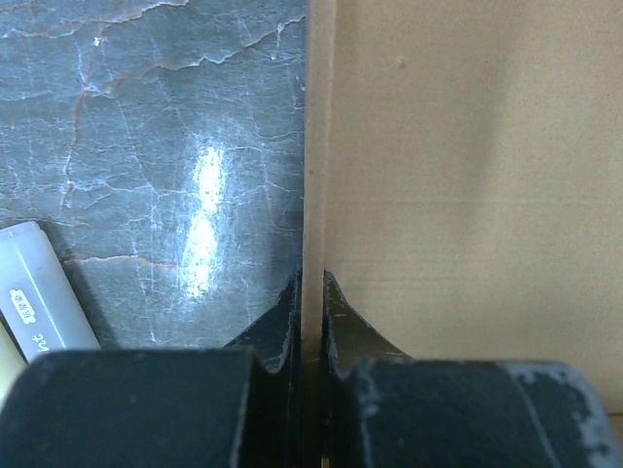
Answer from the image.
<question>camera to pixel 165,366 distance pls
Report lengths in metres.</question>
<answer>Approximately 0.033 metres</answer>
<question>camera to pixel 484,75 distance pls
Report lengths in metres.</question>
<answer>Approximately 0.135 metres</answer>
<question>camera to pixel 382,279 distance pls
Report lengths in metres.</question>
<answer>Approximately 0.150 metres</answer>
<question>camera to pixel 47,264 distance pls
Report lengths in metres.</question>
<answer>Approximately 0.134 metres</answer>
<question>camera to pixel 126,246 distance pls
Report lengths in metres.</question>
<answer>Approximately 0.145 metres</answer>
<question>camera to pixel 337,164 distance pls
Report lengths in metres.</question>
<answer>Approximately 0.140 metres</answer>
